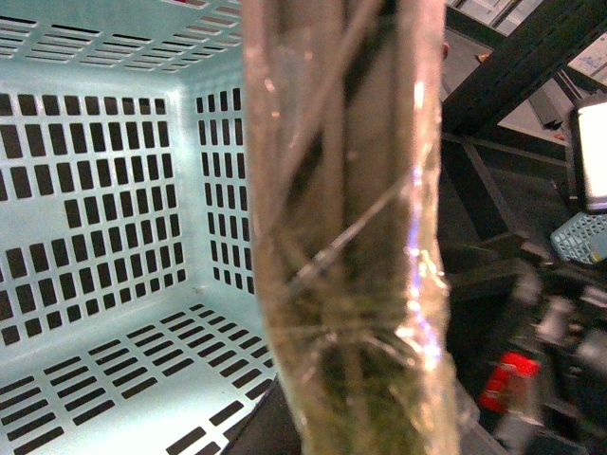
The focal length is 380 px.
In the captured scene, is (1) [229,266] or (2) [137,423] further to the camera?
(1) [229,266]

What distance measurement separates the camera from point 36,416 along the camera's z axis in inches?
9.57

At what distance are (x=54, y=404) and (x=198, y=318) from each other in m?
0.13

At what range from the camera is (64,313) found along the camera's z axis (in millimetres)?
295

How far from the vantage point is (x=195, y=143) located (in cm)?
32.4

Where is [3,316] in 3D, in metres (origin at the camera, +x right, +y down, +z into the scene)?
(-0.219, 0.061, 0.273)

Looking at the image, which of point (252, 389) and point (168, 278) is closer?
point (252, 389)

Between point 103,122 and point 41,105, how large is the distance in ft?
0.13

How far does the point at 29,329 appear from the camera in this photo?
0.930 ft

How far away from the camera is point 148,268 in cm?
33.6

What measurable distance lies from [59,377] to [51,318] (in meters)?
0.04

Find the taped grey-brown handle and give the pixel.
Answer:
(350, 237)

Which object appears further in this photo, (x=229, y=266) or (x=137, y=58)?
(x=229, y=266)

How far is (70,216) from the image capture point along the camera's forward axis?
0.29 m

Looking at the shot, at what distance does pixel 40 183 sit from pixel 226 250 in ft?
0.48

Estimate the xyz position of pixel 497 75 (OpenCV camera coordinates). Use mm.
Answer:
(407, -331, 788)

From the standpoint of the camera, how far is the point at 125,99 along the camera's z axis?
11.36 inches

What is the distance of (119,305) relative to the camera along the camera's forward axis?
324mm
